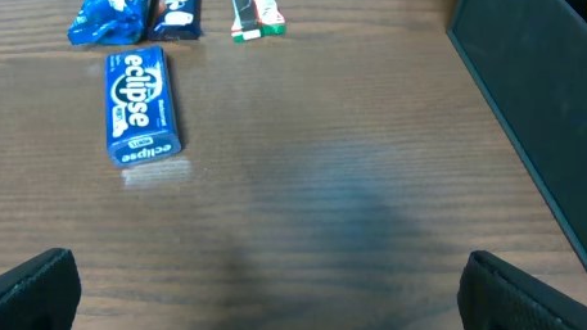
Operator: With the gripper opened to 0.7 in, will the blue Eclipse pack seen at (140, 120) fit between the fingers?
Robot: No.
